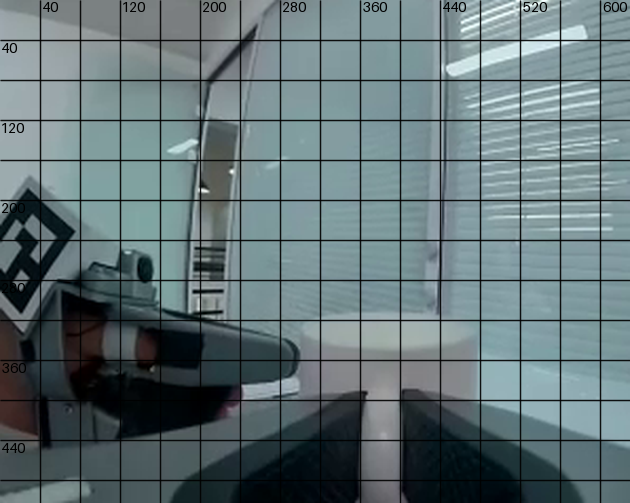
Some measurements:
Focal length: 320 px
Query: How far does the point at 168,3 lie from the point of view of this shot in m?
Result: 2.42 meters.
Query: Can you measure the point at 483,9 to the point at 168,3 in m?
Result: 3.03 meters.
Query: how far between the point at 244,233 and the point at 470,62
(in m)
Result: 1.23 meters.
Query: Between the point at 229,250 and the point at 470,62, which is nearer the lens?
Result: The point at 470,62.
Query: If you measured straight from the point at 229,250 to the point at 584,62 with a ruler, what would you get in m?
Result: 1.67 meters.
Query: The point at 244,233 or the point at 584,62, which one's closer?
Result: The point at 584,62.
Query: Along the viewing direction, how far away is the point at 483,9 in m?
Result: 0.56 meters.
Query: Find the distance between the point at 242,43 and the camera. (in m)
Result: 2.03 meters.
